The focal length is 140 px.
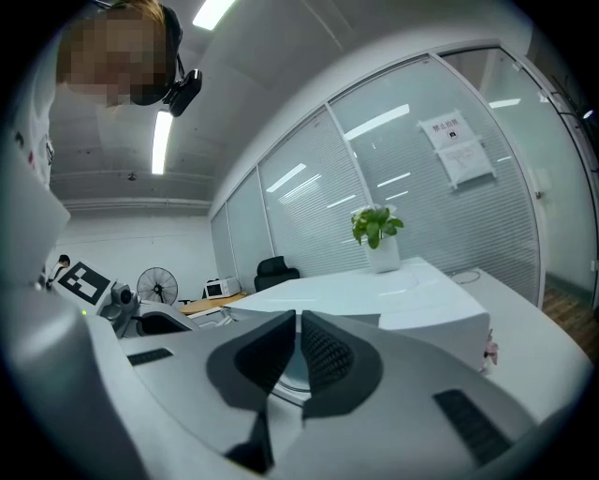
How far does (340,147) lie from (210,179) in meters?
3.179

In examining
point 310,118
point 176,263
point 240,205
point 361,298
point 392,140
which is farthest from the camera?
point 176,263

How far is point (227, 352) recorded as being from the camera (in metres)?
0.046

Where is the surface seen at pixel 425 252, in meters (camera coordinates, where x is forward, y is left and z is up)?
(0.706, -0.765, -0.074)

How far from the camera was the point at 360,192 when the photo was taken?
0.940 m

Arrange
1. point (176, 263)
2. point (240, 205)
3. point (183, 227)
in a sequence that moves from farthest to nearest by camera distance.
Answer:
point (183, 227), point (176, 263), point (240, 205)

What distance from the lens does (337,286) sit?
0.274 meters

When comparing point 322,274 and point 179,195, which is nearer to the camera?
point 322,274

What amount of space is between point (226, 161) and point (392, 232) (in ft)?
9.977

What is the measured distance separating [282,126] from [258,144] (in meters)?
0.460

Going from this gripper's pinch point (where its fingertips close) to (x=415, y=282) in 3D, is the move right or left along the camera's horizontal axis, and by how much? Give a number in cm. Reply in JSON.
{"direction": "right", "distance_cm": 16.6}

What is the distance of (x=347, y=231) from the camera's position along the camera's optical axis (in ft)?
3.355

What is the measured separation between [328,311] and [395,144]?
1.131 m

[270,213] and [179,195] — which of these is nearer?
[270,213]

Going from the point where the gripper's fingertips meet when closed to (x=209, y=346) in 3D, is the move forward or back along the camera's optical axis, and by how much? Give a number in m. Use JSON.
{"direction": "back", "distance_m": 0.060}

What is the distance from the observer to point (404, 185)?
2.478 ft

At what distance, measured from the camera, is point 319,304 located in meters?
0.198

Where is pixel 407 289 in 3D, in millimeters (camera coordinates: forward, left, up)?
(152, -137, -63)

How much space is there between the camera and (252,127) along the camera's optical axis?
69.92 inches

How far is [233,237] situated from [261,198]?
3.223 feet

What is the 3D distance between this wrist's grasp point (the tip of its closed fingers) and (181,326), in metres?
0.155

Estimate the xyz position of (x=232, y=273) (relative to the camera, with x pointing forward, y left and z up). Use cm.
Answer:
(234.4, 124.5, -58.6)

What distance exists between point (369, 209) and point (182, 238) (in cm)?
367.2

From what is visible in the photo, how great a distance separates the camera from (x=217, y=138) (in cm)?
217.9

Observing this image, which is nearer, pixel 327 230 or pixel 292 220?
pixel 327 230

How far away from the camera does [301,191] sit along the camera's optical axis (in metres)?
1.277

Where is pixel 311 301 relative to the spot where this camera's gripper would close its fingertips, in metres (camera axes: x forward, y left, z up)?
(0.114, -0.022, -0.047)
